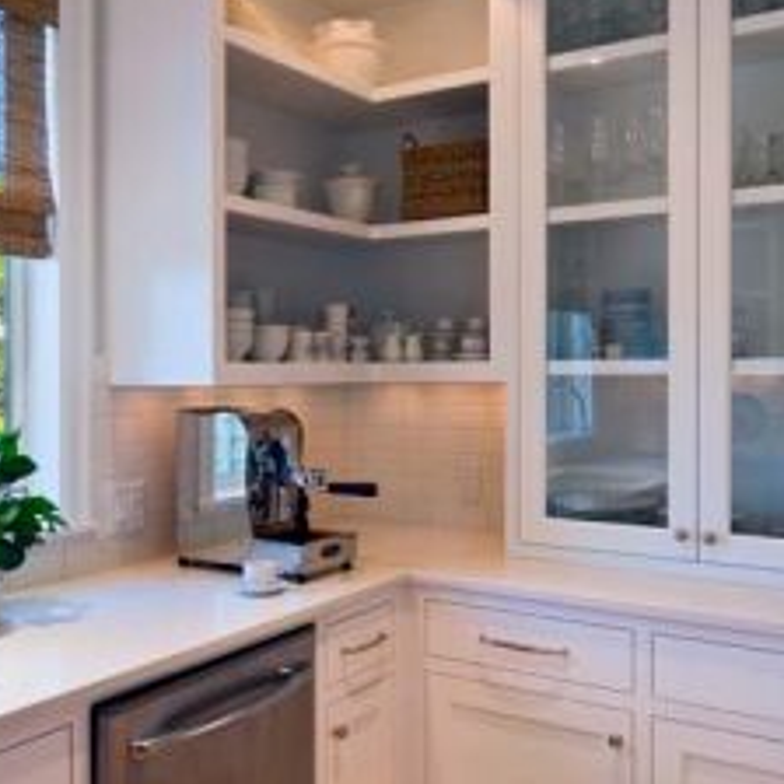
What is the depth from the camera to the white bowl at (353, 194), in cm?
279.3
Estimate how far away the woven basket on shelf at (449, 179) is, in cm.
269.9
